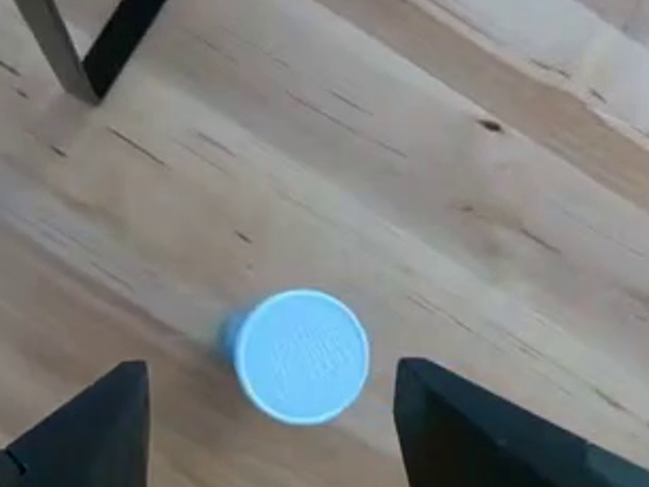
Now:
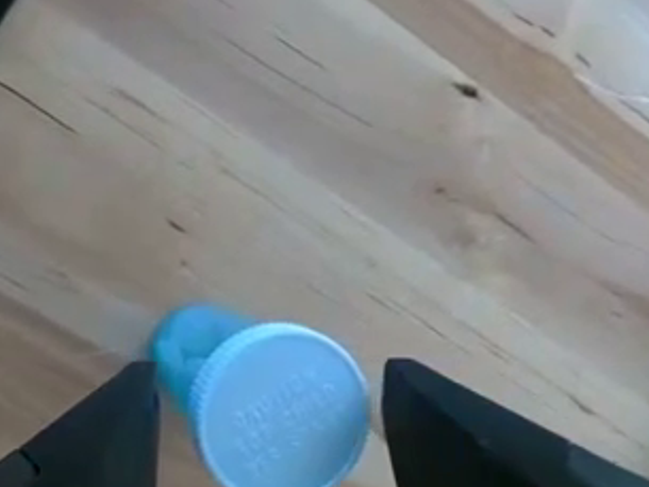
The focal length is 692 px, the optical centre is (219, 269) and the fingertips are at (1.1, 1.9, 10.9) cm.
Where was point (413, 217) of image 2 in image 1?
[445, 232]
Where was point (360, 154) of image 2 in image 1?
[397, 179]
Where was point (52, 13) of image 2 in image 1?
[151, 78]
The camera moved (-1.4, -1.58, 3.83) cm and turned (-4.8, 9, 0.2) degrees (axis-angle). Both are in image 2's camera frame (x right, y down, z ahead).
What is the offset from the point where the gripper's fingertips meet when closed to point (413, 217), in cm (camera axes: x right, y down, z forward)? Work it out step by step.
Match in image 1: (445, 232)
Lens distortion: small
Corrected for the turn = (445, 232) rotated by (4.8, -9, -0.2) degrees = (331, 175)
Shift in x = 331 - 413 = -82 px
Pixels from centre = 331 - 219 = 112 px
Depth = (focal length · move right - pixels from centre · move ahead) / shift = (692 · (-1.4) - 112 · 3.83) / (-82) = (-968.8 - 428.96) / (-82) = -1397.76 / (-82) = 17.0 cm
Right of the camera = (x - centre x) · depth / focal length = (413 - 219) · 17.0 / 692 = 4.8 cm
Down from the camera = (y - centre y) · depth / focal length = (217 - 269) · 17.0 / 692 = -1.3 cm
Offset = (right, down, depth) - fingertips = (4.8, -1.3, 17.0) - (1.1, 1.9, 10.9) = (3.7, -3.2, 6.1) cm
Between the fingers? no
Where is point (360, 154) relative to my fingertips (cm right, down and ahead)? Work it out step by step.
Match in image 1: (397, 179)
Lens distortion: small
Corrected for the turn = (397, 179) rotated by (4.8, -9, -0.2) degrees = (286, 122)
Shift in x = 286 - 360 = -74 px
Pixels from centre = 286 - 219 = 67 px
Depth = (focal length · move right - pixels from centre · move ahead) / shift = (692 · (-1.4) - 67 · 3.83) / (-74) = (-968.8 - 256.61) / (-74) = -1225.41 / (-74) = 16.6 cm
Right of the camera = (x - centre x) · depth / focal length = (360 - 219) · 16.6 / 692 = 3.4 cm
Down from the camera = (y - centre y) · depth / focal length = (154 - 269) · 16.6 / 692 = -2.8 cm
Offset = (right, down, depth) - fingertips = (3.4, -2.8, 16.6) - (1.1, 1.9, 10.9) = (2.3, -4.7, 5.7) cm
Between the fingers? no
